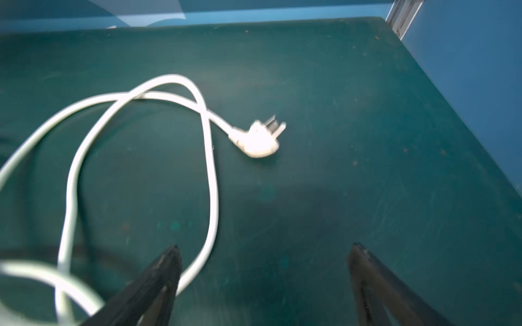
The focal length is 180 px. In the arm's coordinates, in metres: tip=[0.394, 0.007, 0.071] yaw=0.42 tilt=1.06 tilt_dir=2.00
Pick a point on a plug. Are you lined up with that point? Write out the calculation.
Plug: pixel (258, 140)
Spot straight below the gripper: (263, 267)
Error right in the image ≈ -0.004 m
Error up in the image ≈ 0.101 m
Image right, in the arm's axes = (cos(yaw), sin(yaw)) = (cos(0.42), sin(0.42)) = (0.913, 0.408)
Image up, in the arm's axes = (-sin(yaw), cos(yaw)) = (-0.408, 0.913)
Move = error right · image right + error up · image up = -0.004 · (0.913, 0.408) + 0.101 · (-0.408, 0.913) = (-0.045, 0.091) m
Target = tip + move = (0.394, 0.007) + (-0.045, 0.091) = (0.349, 0.098) m
Distance to move = √((-0.045)² + 0.091²) = 0.102 m
Lined up (within 0.02 m)? 0.102 ≥ 0.02, so no
